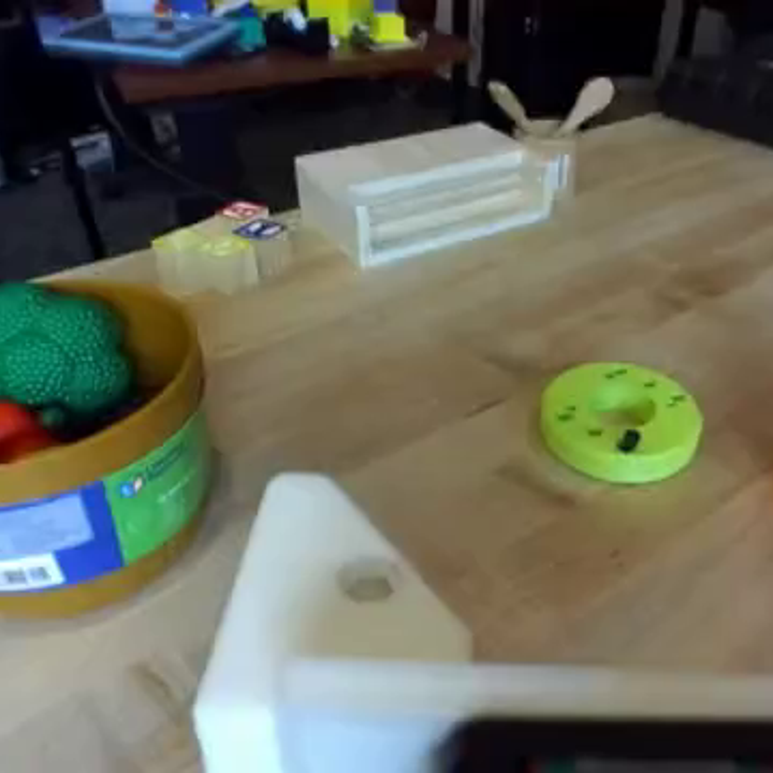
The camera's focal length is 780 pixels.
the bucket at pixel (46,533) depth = 30.4 cm
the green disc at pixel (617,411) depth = 46.6 cm
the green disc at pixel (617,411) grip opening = 8.9 cm
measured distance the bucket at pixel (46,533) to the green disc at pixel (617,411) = 30.4 cm
